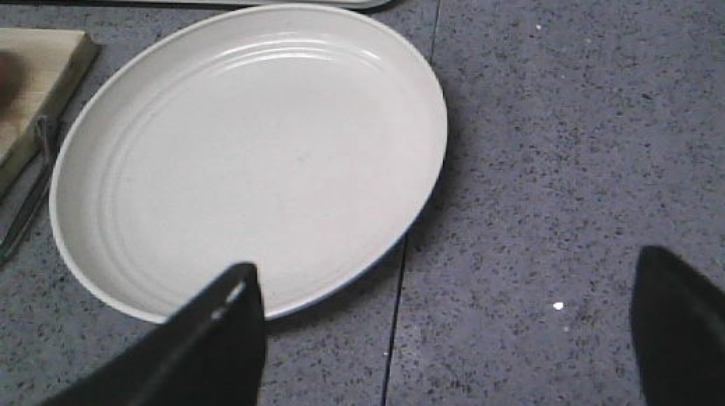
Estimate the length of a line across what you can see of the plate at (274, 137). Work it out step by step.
True span ≈ 19.5 cm
Edges: (54, 169), (444, 155)
Span in the image = √((444 - 54)² + (169 - 155)²) = 390 px
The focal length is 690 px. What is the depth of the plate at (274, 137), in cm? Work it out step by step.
Distance from the camera = focal length · true span / span in the image = 690 · 19.5 / 390 = 34.5 cm
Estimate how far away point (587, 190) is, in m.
0.344
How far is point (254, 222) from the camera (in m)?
0.346
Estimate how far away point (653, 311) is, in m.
0.104
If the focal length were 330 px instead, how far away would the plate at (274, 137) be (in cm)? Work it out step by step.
Distance from the camera = focal length · true span / span in the image = 330 · 19.5 / 390 = 16.5 cm
